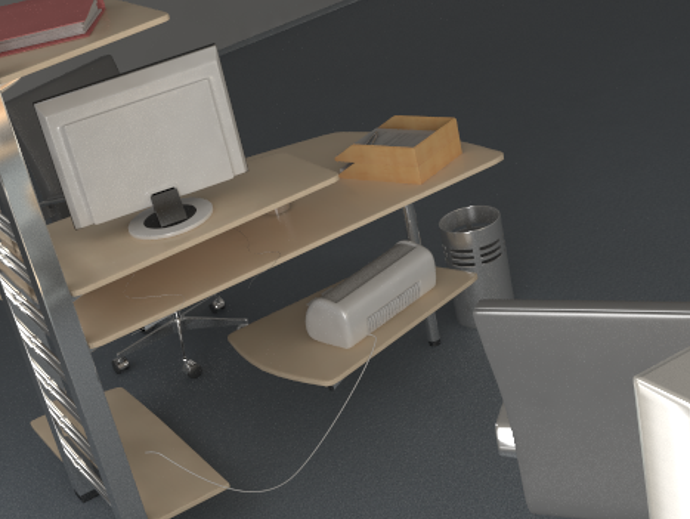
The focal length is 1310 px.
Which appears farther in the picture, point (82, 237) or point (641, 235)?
point (641, 235)

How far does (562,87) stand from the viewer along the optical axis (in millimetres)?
6543

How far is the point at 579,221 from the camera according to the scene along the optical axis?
17.0 feet

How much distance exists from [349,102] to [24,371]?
2.71 metres

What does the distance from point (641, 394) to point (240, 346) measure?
307 cm

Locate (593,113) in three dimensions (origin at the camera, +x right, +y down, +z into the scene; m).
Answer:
(1.12, -0.66, 6.16)

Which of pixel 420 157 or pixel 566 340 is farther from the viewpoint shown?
pixel 420 157

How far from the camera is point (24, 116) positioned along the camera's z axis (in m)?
4.59

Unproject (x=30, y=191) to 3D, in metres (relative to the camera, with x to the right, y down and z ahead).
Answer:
(-0.78, -0.17, 3.24)

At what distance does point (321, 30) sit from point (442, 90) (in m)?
1.78

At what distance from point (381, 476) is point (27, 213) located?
4.43ft

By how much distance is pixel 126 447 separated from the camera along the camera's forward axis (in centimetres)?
408

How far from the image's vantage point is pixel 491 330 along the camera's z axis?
2.52 meters

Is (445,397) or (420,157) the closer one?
(420,157)

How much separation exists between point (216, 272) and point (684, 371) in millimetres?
2548

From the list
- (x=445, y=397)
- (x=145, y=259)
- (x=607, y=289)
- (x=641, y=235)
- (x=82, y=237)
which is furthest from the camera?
(x=641, y=235)

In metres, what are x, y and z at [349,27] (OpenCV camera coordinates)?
(0.02, -1.44, 8.35)

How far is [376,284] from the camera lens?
13.4 feet

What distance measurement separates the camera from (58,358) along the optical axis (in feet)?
12.1

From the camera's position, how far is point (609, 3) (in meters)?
7.58

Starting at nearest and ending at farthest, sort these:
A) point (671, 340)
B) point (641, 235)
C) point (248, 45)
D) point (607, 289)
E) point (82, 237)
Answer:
point (671, 340)
point (82, 237)
point (607, 289)
point (641, 235)
point (248, 45)

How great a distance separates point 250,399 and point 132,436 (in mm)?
495

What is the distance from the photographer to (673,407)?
1187 mm
